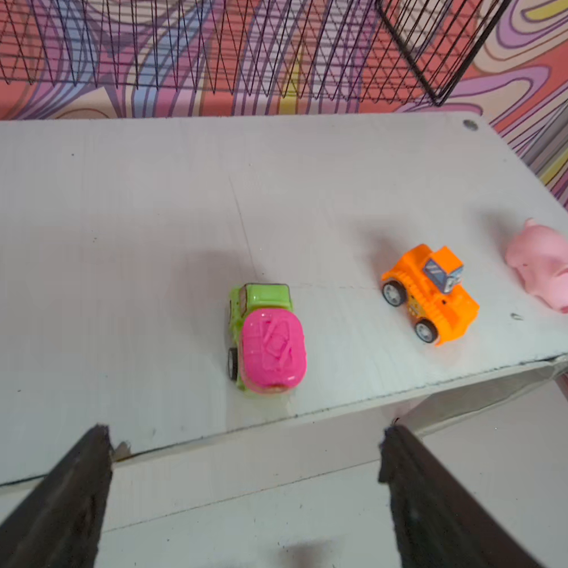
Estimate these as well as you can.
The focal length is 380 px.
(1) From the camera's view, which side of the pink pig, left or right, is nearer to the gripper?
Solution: Left
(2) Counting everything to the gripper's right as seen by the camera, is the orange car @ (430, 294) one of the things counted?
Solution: Yes
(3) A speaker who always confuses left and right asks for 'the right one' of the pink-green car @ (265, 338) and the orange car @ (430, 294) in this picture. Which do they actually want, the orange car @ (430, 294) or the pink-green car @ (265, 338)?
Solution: The pink-green car
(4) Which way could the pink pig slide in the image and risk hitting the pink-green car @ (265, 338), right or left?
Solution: Left
